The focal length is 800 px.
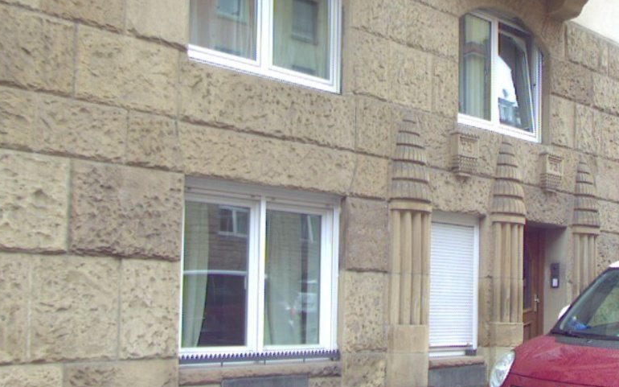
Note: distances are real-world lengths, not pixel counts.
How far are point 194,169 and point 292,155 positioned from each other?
1160 mm

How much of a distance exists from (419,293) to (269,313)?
5.57 feet

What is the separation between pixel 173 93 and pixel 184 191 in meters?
0.85

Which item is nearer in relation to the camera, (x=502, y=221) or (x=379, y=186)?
(x=379, y=186)

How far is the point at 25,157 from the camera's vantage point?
631cm

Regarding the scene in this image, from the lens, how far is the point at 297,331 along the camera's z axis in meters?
8.83

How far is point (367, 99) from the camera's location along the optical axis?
8810mm

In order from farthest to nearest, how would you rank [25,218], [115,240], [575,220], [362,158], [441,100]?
[575,220] → [441,100] → [362,158] → [115,240] → [25,218]

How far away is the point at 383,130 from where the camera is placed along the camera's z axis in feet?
29.4

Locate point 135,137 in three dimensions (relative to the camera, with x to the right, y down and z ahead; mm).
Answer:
(-1499, -456, 6940)

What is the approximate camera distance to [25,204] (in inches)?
247

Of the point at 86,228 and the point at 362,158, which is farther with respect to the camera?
the point at 362,158

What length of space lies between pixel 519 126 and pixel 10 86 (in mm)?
7000

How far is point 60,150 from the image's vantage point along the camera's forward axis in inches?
257

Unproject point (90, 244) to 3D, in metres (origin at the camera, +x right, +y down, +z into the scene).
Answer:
(-1.82, 0.41, 6.61)

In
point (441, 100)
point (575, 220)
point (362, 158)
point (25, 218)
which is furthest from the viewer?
point (575, 220)

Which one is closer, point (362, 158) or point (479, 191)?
point (362, 158)

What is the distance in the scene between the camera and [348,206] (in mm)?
8541

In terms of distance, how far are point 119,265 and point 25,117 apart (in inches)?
54.1

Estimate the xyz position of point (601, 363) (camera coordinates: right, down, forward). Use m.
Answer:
(1.65, 0.92, 4.45)

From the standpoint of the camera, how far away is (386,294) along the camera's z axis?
28.9 ft

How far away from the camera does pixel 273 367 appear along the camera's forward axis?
7.70 metres

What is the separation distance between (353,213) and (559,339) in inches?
147
